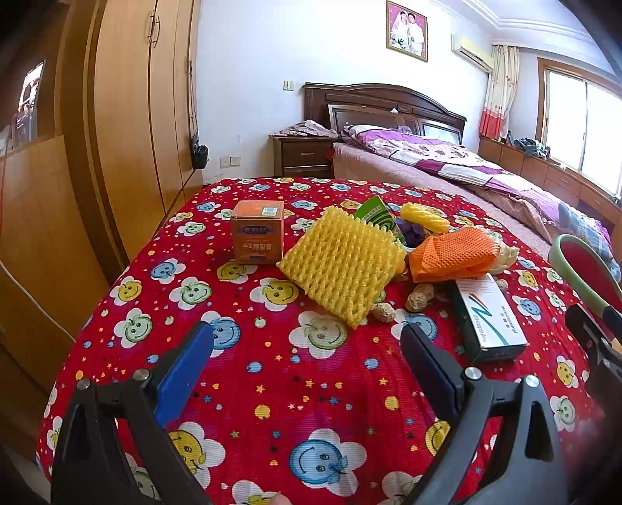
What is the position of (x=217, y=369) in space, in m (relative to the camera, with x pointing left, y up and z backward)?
(0.057, -0.070, -0.130)

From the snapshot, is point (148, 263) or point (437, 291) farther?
point (148, 263)

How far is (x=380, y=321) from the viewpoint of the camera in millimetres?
165

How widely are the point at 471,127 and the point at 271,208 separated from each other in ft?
11.57

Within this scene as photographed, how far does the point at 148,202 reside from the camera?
0.64 metres

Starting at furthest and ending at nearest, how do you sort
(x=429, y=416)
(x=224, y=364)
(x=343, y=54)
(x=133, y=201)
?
(x=343, y=54) > (x=133, y=201) > (x=224, y=364) > (x=429, y=416)

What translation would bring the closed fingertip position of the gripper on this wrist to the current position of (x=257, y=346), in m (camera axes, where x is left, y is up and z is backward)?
(0.033, -0.024, -0.017)

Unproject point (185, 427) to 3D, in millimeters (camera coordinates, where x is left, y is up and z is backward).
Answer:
(68, -94, -94)

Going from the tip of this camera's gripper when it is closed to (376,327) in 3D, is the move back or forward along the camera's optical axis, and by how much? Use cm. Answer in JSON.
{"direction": "forward", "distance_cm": 3.0}

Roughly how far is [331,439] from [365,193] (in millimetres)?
381

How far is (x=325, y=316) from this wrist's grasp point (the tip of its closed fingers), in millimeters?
41

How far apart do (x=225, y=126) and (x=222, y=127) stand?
2.4 cm

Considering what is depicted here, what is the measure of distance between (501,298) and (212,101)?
2099 millimetres

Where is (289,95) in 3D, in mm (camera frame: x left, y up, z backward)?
(159, 1363, -1679)

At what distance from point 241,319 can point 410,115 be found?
261.1 centimetres

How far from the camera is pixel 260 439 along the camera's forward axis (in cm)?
9.5

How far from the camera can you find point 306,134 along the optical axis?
1.66 m

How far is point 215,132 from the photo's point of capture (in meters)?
1.67

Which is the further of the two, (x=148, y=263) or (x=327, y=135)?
(x=327, y=135)

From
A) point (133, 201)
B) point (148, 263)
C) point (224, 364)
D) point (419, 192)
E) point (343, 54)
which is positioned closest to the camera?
point (224, 364)

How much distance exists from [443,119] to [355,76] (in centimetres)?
123.2

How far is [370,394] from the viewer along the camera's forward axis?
0.12 m

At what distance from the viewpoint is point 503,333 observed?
0.398ft

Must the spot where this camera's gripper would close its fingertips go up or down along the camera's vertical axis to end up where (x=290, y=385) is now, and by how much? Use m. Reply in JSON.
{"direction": "down", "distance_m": 0.039}

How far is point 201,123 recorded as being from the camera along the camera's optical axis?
159.1 centimetres

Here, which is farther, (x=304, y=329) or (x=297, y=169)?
(x=297, y=169)

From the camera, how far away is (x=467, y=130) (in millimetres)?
2327
